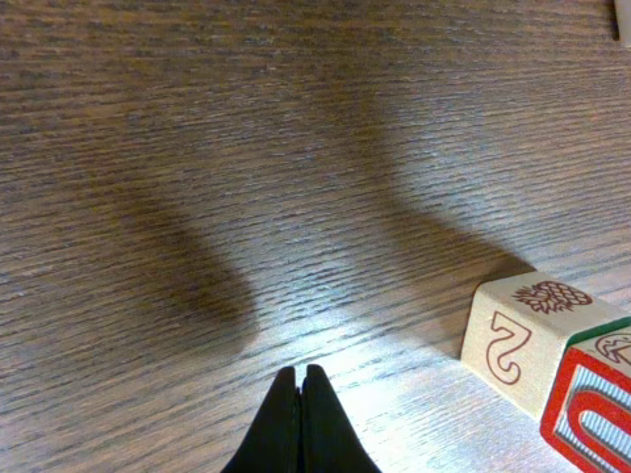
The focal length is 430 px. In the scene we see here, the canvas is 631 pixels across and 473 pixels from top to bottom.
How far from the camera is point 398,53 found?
0.096 m

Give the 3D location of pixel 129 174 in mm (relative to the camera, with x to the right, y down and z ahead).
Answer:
(-35, -12, 79)

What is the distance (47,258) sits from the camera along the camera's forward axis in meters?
0.077

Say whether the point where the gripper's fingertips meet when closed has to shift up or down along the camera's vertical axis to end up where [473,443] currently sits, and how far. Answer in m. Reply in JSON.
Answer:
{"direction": "down", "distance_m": 0.046}

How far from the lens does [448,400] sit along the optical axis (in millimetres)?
149

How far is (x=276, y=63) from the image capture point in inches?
3.32

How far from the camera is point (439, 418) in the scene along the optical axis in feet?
0.492

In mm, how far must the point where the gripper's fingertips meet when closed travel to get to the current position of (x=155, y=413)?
35

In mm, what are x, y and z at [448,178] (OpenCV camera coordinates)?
(35, -16, 114)

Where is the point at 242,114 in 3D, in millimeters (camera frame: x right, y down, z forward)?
(-15, -24, 85)

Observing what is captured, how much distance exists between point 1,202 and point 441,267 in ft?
0.346

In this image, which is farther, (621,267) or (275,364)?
(621,267)

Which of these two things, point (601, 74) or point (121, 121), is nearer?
point (121, 121)

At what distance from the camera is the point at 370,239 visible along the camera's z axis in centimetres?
10.9

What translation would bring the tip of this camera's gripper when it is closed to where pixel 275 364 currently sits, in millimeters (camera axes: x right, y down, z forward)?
(-7, -1, 14)

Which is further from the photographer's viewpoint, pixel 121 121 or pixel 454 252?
pixel 454 252

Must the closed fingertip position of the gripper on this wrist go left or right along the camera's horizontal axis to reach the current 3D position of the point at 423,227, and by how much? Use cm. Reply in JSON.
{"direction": "right", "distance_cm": 3.3}

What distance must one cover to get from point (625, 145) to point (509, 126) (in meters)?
0.058

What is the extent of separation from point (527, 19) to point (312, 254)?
8.2 centimetres

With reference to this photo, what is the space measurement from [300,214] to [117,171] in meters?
0.039

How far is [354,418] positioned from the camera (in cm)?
12.9

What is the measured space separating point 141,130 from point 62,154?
14mm

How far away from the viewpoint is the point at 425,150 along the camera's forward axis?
0.354 feet

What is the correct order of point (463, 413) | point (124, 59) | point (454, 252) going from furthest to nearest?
point (463, 413) → point (454, 252) → point (124, 59)

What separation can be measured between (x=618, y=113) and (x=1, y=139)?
167 mm

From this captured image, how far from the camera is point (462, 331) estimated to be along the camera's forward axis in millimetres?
139

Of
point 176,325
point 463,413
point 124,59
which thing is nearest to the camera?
point 124,59
